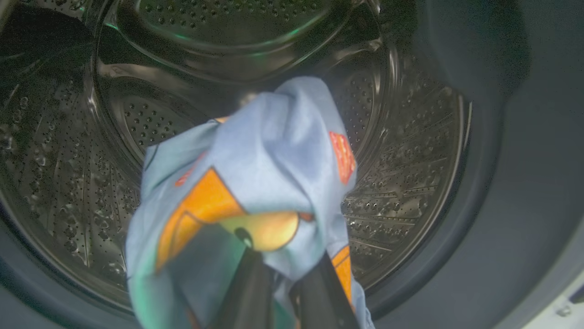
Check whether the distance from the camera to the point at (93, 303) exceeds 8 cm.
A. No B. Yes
B
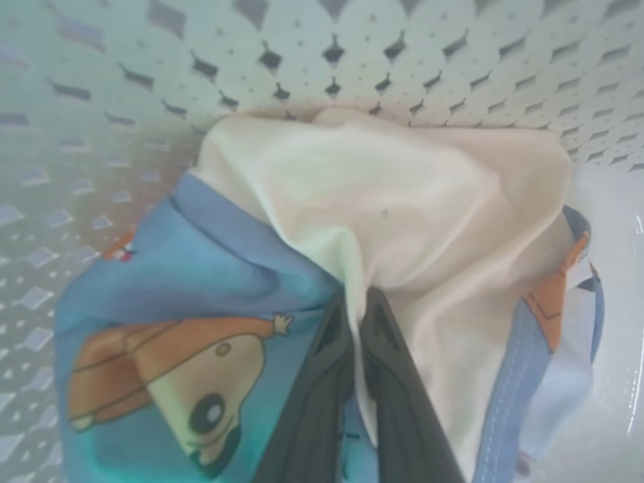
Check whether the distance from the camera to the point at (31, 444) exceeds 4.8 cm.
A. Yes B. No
A
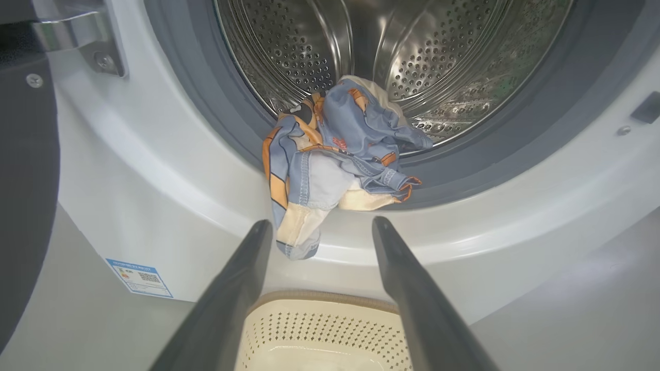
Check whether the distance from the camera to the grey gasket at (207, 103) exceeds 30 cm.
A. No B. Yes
A
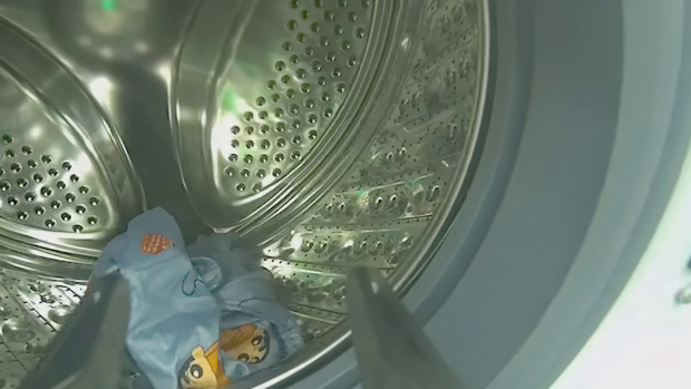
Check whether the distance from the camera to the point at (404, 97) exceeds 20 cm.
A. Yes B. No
A
